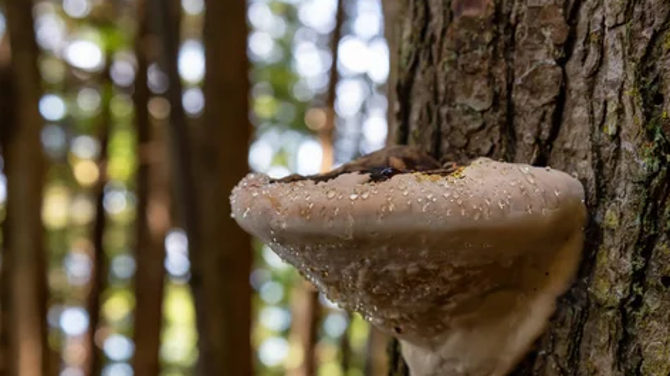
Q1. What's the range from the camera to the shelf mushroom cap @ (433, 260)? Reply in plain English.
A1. Around 33.6 centimeters.

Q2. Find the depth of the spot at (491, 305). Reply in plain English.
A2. About 35.4 centimeters from the camera.

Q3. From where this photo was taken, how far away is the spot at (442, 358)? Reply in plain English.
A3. That's 36.2 centimeters.

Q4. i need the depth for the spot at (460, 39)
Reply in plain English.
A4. 37.5 centimeters or so.

